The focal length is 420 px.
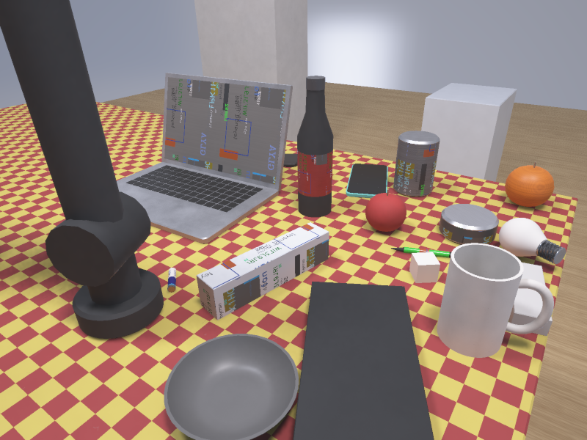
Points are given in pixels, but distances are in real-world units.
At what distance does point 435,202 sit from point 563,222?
0.21 metres

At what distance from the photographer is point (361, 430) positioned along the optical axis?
0.34 metres

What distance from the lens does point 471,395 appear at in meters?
0.41

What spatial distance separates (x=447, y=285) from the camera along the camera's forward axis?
44.7 cm

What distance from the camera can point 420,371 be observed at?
397 mm

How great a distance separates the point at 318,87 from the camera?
25.23 inches

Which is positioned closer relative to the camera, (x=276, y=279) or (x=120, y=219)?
(x=120, y=219)

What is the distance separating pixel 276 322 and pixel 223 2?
7.820 feet

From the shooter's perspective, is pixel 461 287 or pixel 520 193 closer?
pixel 461 287

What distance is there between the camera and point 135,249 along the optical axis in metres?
0.48

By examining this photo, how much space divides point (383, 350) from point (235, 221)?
14.56 inches

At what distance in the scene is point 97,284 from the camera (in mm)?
450

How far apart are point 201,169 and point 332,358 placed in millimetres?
595

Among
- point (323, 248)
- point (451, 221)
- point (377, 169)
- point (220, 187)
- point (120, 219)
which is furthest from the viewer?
point (377, 169)

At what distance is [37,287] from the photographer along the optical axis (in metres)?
0.57

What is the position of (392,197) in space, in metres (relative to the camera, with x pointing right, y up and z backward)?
(0.156, 0.035, -0.661)

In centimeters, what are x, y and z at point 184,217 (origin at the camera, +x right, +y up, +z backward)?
(-18.7, 0.4, -71.6)

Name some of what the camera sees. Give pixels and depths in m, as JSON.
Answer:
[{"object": "phone", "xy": [367, 180], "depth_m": 0.849}, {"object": "can", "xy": [468, 224], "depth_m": 0.630}, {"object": "bowl", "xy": [231, 388], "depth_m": 0.415}, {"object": "laptop", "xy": [214, 155], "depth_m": 0.874}]
